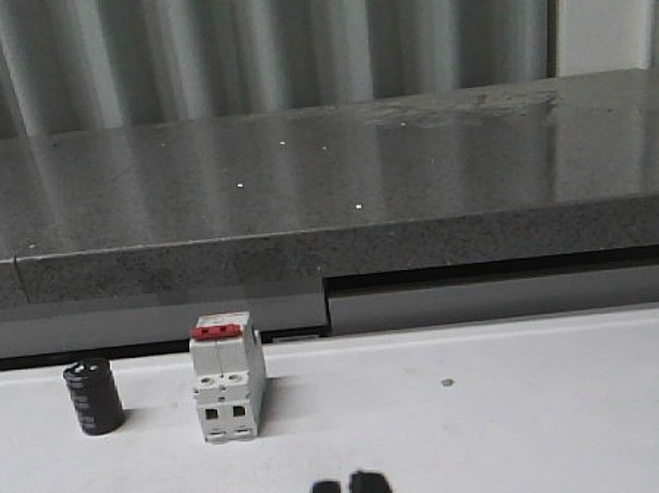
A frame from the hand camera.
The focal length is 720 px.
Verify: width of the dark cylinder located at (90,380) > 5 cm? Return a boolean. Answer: False
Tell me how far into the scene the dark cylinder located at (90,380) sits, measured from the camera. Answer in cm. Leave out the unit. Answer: 47.8
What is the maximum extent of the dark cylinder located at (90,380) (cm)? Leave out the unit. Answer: 5.2
